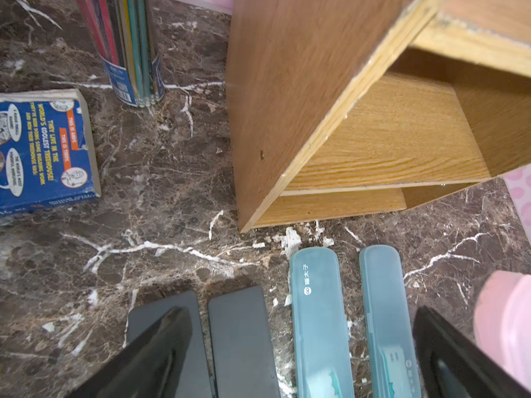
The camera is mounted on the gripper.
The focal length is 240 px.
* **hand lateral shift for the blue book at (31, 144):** 30.2cm to the left
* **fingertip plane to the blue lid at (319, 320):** 15.1cm
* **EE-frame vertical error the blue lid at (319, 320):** 21.6cm down
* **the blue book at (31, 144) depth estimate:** 26.5cm
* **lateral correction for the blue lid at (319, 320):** right
